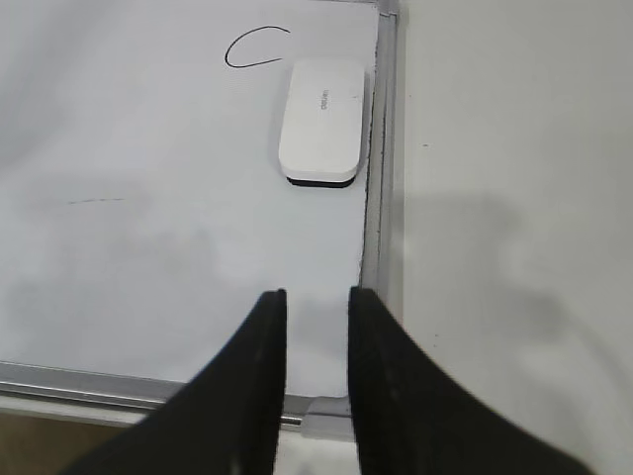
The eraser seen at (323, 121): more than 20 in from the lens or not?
no
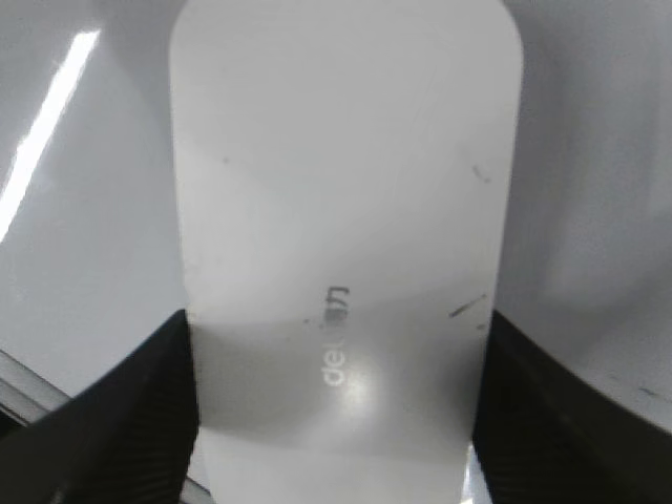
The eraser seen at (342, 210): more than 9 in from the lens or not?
no
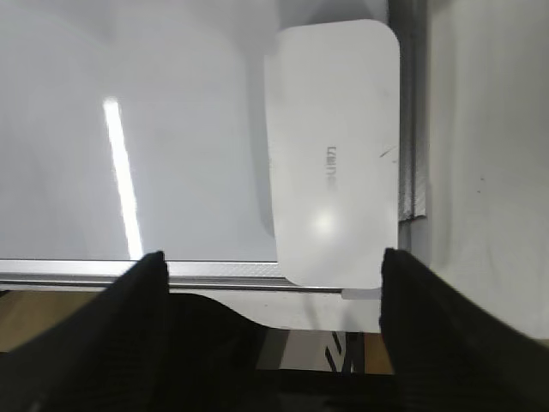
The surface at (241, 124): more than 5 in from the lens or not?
yes
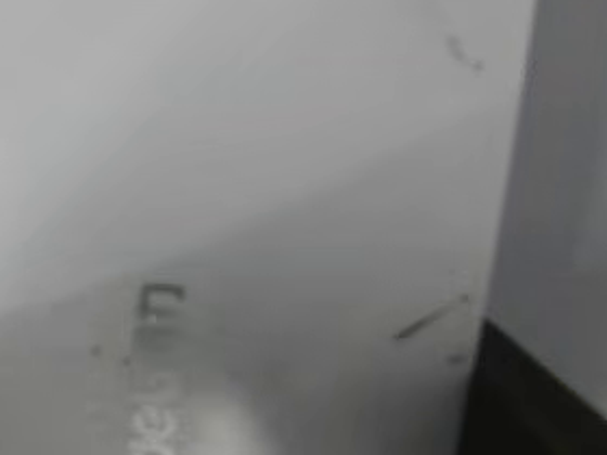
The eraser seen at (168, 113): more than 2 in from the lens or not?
yes
